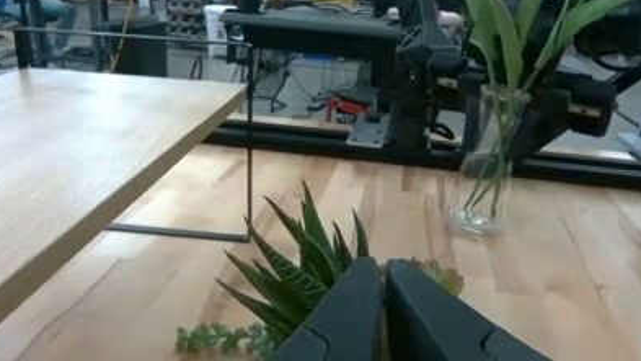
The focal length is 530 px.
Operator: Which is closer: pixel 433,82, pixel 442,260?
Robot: Pixel 442,260
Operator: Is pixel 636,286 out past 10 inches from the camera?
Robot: Yes
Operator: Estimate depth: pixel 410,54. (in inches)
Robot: 25.3 inches
